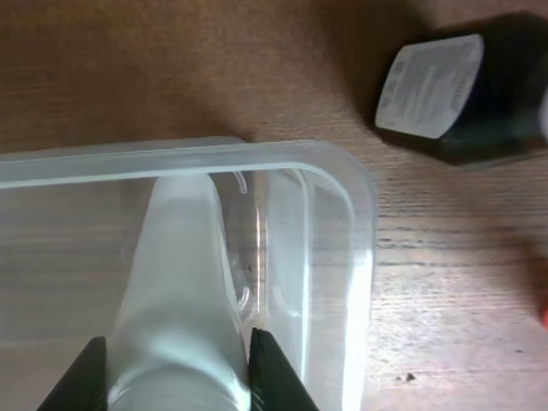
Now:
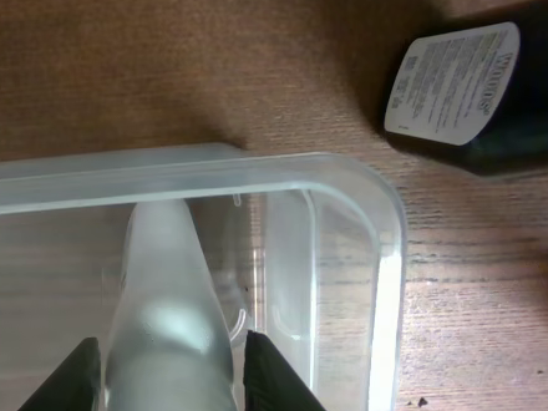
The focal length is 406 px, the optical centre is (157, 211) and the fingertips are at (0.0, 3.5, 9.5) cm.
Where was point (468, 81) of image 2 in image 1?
[443, 84]
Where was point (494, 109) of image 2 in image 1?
[461, 108]
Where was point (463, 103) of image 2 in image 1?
[438, 103]
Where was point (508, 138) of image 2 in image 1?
[474, 133]
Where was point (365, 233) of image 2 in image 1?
[346, 212]
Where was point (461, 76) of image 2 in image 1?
[437, 79]
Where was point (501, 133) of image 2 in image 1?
[467, 128]
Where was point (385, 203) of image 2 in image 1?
[361, 184]
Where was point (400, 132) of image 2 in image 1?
[387, 128]
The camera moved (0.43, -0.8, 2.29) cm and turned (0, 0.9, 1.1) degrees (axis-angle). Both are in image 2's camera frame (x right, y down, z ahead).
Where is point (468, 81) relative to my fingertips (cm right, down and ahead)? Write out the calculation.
Match in image 1: (443, 84)
Lens distortion: small
Without the rotation = (443, 84) rotated by (0, -0.9, -1.1) degrees = (431, 80)
Disparity in x = 431 - 468 = -37 px
Pixels from centre = 431 - 157 = 274 px
Depth = (focal length * move right - pixels from centre * move ahead) / disparity = (406 * 0.43 - 274 * 2.29) / (-37) = (174.58 - 627.46) / (-37) = -452.88 / (-37) = 12.2 cm
Right of the camera ~ 9.5 cm
Down from the camera ~ -4.0 cm
From the fingertips = (right, down, depth) - fingertips = (9.5, -4.0, 12.2) - (0.0, 3.5, 9.5) = (9.5, -7.5, 2.7) cm
Between the fingers? no
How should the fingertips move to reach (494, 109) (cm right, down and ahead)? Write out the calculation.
Match in image 1: (461, 108)
Lens distortion: small
Without the rotation = (461, 108) rotated by (0, -0.9, -1.1) degrees = (449, 103)
Disparity in x = 449 - 494 = -45 px
Pixels from centre = 449 - 157 = 292 px
Depth = (focal length * move right - pixels from centre * move ahead) / disparity = (406 * 0.43 - 292 * 2.29) / (-45) = (174.58 - 668.68) / (-45) = -494.1 / (-45) = 11.0 cm
Right of the camera ~ 9.3 cm
Down from the camera ~ -2.8 cm
From the fingertips = (right, down, depth) - fingertips = (9.3, -2.8, 11.0) - (0.0, 3.5, 9.5) = (9.3, -6.3, 1.5) cm
Between the fingers? no
